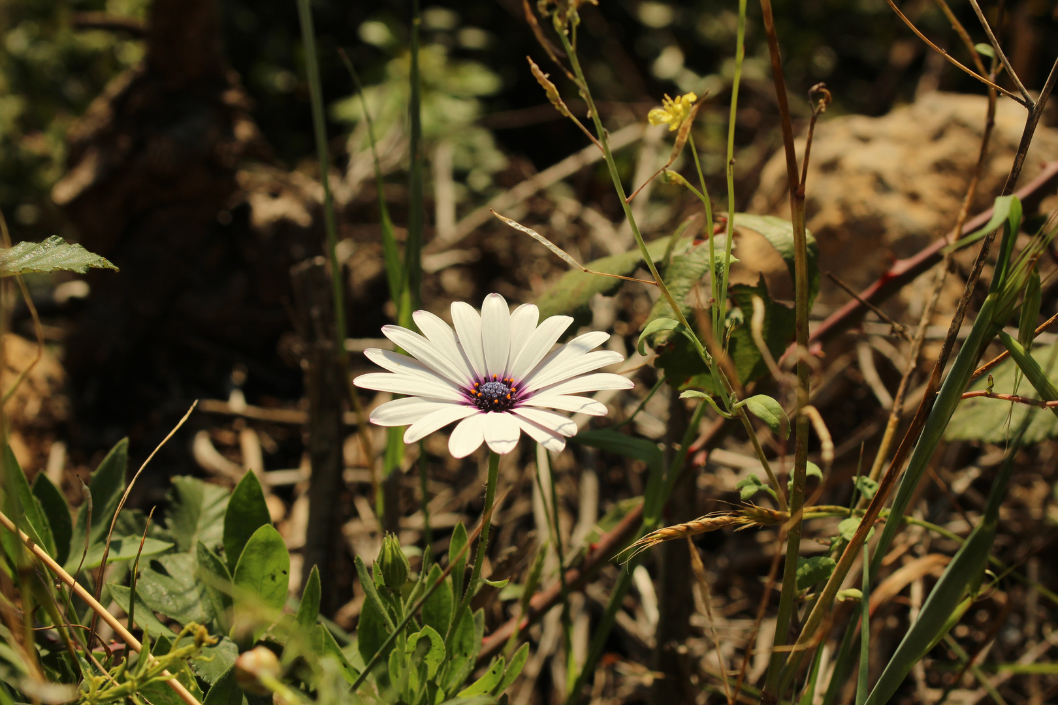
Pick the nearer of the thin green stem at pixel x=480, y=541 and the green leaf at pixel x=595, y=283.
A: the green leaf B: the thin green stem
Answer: B
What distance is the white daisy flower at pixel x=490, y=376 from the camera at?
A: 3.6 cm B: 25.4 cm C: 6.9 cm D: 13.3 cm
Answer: B
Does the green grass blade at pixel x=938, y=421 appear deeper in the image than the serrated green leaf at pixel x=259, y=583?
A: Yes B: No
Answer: B
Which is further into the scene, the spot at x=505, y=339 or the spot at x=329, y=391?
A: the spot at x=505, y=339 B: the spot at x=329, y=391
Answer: B
